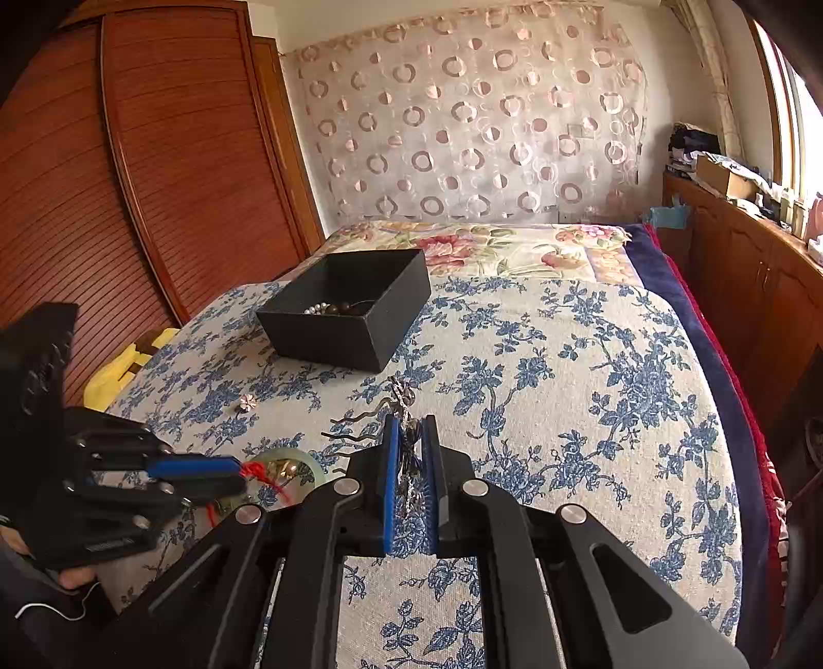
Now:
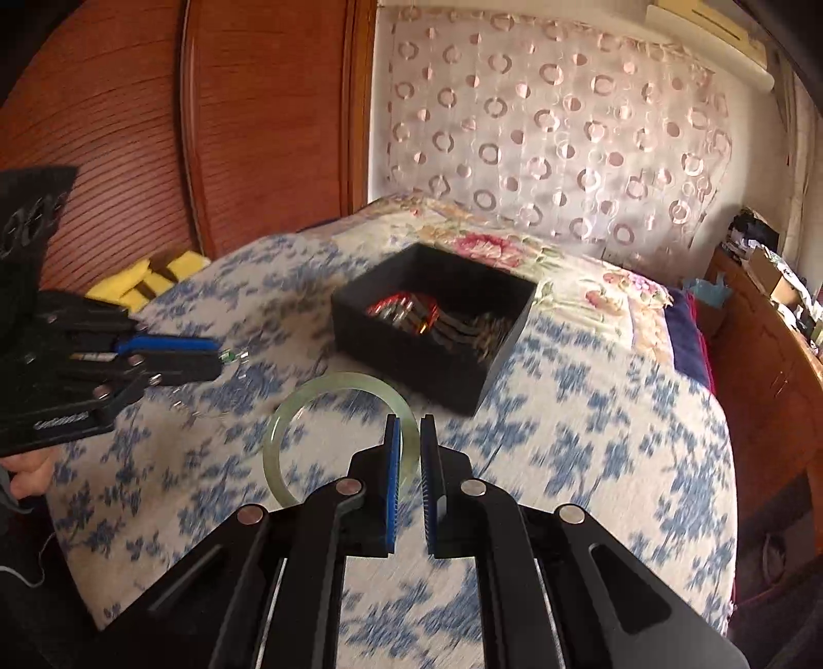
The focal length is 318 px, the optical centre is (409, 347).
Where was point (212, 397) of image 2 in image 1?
[192, 415]
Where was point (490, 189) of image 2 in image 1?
[434, 193]
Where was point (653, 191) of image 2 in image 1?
[584, 142]
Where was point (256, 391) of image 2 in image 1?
[223, 402]
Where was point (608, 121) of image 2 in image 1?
[520, 92]
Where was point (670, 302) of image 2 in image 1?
[629, 238]
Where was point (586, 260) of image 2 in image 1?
[535, 227]
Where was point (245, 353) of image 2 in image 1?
[213, 380]
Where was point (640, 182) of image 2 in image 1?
[570, 138]
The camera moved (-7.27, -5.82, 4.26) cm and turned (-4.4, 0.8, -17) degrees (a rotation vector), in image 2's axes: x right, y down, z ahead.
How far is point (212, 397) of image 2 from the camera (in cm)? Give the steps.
Same point in image 1: (192, 415)
Lens distortion: too large to triangulate
Estimated depth ≈ 21.8 cm
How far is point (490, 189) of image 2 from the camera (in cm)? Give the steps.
Same point in image 1: (434, 193)
Lens distortion: too large to triangulate
Estimated depth ≈ 184.0 cm
